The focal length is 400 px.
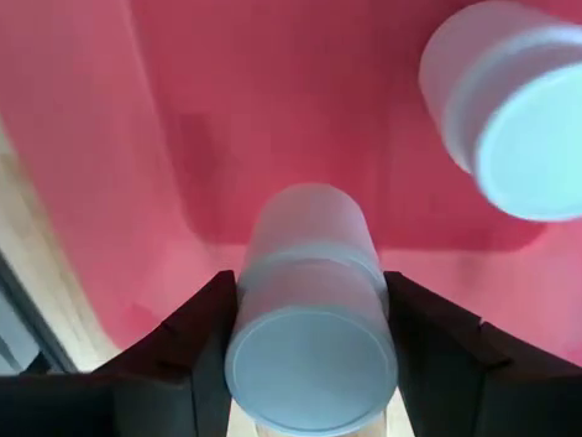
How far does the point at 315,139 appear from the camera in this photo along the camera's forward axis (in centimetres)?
16.7

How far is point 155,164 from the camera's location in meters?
0.18

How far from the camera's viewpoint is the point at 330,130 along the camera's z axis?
0.538 ft

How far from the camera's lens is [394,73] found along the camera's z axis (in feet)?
0.49

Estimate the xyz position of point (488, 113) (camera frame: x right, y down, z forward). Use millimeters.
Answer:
(42, -22, 86)

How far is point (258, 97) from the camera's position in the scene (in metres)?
0.16

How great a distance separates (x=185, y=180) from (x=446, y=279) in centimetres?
13.6

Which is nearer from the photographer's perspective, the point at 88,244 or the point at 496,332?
the point at 496,332

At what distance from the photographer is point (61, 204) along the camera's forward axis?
128 millimetres

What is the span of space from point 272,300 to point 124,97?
0.418 feet

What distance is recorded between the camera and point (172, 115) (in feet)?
0.56

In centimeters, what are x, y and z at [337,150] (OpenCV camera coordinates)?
(1.9, -2.8, 16.8)

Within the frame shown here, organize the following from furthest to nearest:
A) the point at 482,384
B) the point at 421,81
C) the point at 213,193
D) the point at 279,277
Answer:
1. the point at 213,193
2. the point at 421,81
3. the point at 279,277
4. the point at 482,384

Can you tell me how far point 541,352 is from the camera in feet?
0.21

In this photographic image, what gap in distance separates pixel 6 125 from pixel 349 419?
0.12 meters

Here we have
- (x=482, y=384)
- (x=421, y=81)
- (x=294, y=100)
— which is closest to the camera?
(x=482, y=384)

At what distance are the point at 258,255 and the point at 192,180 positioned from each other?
0.10m

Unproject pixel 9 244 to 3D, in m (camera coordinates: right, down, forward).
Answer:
(-0.169, 0.016, 0.232)

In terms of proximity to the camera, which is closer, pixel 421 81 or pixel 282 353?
pixel 282 353

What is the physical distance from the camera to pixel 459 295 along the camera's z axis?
0.667ft

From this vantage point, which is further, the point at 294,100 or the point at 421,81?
the point at 294,100

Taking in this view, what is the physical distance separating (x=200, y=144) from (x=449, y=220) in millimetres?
115

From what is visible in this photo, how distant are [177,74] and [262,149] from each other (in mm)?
46
